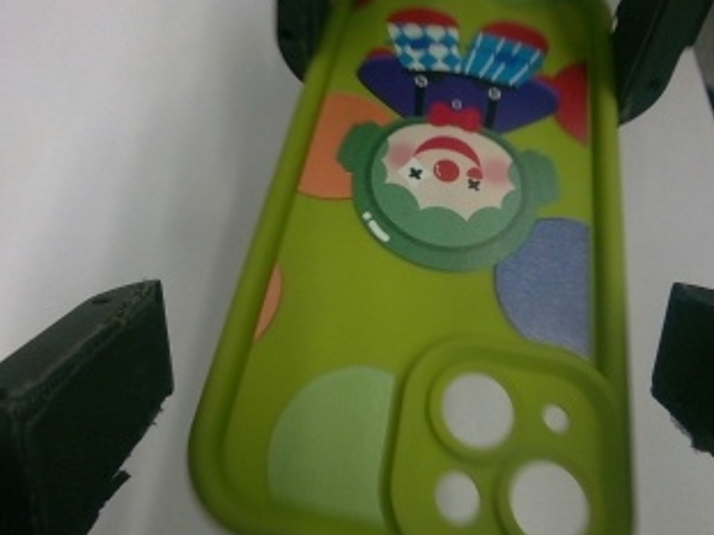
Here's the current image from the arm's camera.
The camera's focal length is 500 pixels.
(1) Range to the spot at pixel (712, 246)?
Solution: 187mm
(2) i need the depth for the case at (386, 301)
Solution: 94mm
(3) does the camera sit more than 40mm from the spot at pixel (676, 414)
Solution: yep
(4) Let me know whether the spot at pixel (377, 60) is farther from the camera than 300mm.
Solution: nope
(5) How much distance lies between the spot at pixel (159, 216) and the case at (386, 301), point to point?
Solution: 125mm
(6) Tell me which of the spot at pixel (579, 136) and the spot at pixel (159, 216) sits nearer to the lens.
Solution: the spot at pixel (579, 136)
